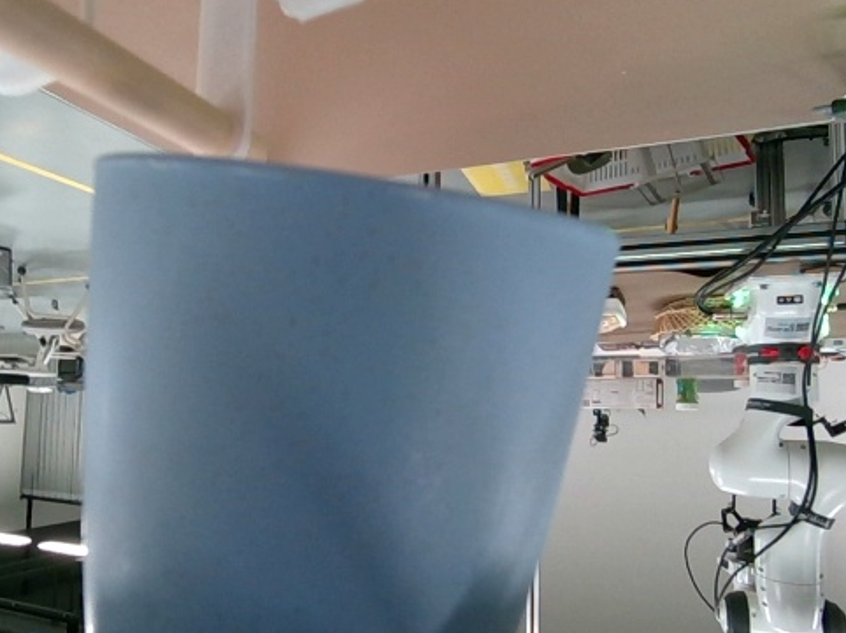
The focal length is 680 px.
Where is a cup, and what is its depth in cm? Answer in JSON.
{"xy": [339, 360], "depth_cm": 7.9}
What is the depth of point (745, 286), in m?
1.160
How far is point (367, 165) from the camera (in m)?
0.685
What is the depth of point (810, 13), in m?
0.408
